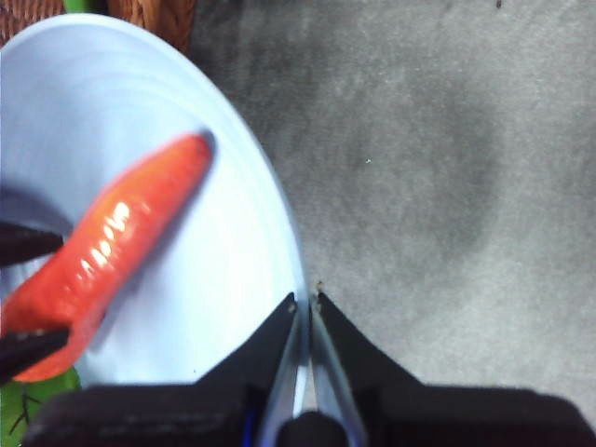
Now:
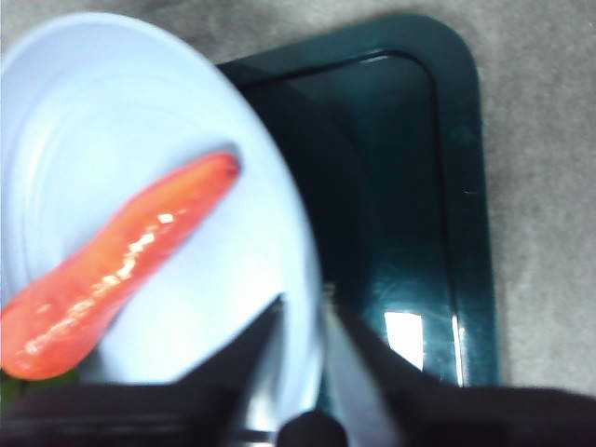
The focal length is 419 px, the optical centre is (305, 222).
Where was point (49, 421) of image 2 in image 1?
on the gripper
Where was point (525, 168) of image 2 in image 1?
out of view
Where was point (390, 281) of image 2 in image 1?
out of view
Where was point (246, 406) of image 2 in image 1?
on the gripper
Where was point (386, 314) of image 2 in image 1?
out of view
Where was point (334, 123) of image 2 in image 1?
out of view
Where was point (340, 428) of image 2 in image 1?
on the gripper
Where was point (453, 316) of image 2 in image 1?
out of view
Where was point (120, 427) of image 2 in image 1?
on the gripper
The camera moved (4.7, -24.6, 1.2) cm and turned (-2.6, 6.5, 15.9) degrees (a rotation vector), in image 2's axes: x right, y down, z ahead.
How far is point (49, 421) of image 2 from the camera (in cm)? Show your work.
Match in image 1: it moves with the camera, so can't triangulate
Estimated depth ≈ 5.3 cm
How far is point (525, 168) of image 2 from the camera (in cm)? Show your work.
Match in image 1: out of view, so can't triangulate
Estimated depth ≈ 13.6 cm
